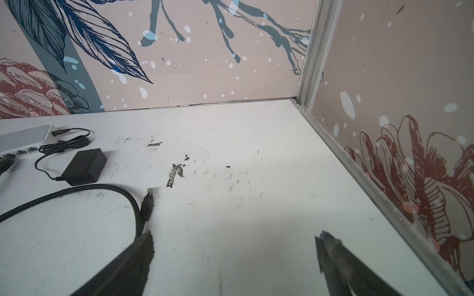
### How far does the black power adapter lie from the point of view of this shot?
That's 0.243 m.

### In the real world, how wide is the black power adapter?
Best guess: 0.048 m.

